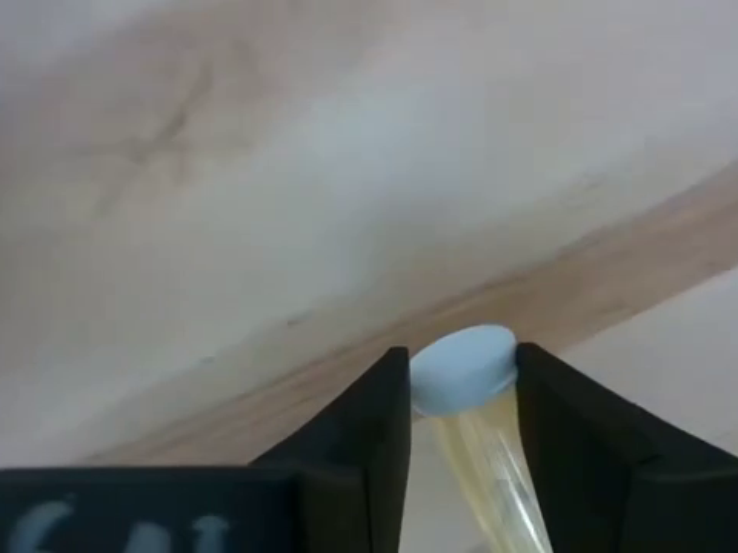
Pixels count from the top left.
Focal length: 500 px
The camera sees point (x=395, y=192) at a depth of 14 cm.
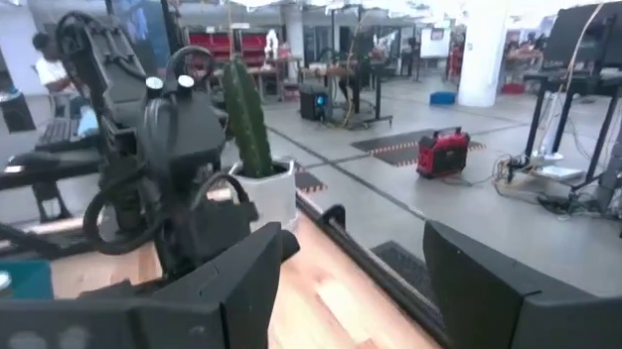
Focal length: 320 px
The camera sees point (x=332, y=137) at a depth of 476 cm.
